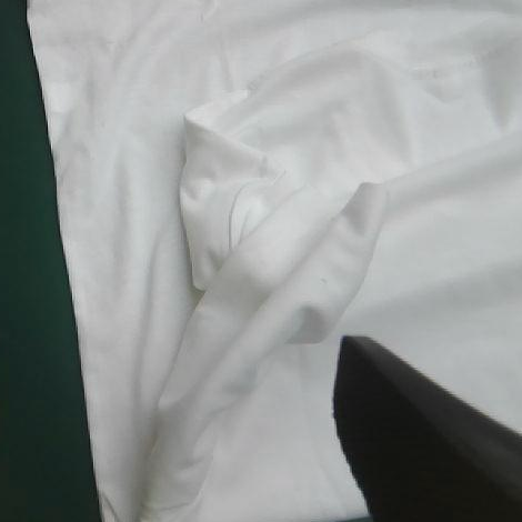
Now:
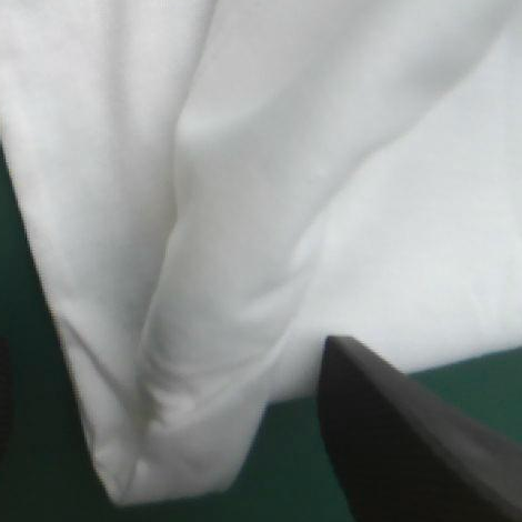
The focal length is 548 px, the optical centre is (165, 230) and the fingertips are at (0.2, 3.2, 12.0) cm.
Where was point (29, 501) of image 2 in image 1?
out of view
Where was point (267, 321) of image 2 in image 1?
[189, 483]
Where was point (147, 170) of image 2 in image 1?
[146, 422]
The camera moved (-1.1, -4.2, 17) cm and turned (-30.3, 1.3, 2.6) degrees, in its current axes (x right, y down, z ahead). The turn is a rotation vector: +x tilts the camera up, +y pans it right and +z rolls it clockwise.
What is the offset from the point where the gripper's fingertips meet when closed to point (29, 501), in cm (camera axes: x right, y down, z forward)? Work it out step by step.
Match in image 1: out of view, so can't triangulate
Estimated depth ≈ 13.0 cm
Right of the camera = (x - centre x) · depth / focal length = (29 - 165) · 13.0 / 548 = -3.2 cm
Down from the camera = (y - centre y) · depth / focal length = (501 - 230) · 13.0 / 548 = 6.4 cm
Offset = (right, down, depth) - fingertips = (-3.2, 6.4, 13.0) - (0.2, 3.2, 12.0) = (-3.4, 3.2, 1.0) cm
Would the fingertips close on that exact spot? no
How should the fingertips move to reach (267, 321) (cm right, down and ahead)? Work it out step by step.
Match in image 1: (189, 483)
Lens distortion: small
With the camera's turn undone = (189, 483) rotated by (30.3, -1.3, -2.6) degrees = (179, 176)
Parallax in y = 176 - 321 = -145 px
Pixels from centre = 176 - 230 = -54 px
Depth = (focal length · move down - pixels from centre · move ahead) / parallax = (548 · (-4.2) - (-54) · 17) / (-145) = (-2301.6 - (-918)) / (-145) = -1383.6 / (-145) = 9.5 cm
Right of the camera = (x - centre x) · depth / focal length = (267 - 165) · 9.5 / 548 = 1.8 cm
Down from the camera = (y - centre y) · depth / focal length = (321 - 230) · 9.5 / 548 = 1.6 cm
Offset = (right, down, depth) - fingertips = (1.8, 1.6, 9.5) - (0.2, 3.2, 12.0) = (1.6, -1.6, -2.5) cm
Would the fingertips close on that exact spot? no
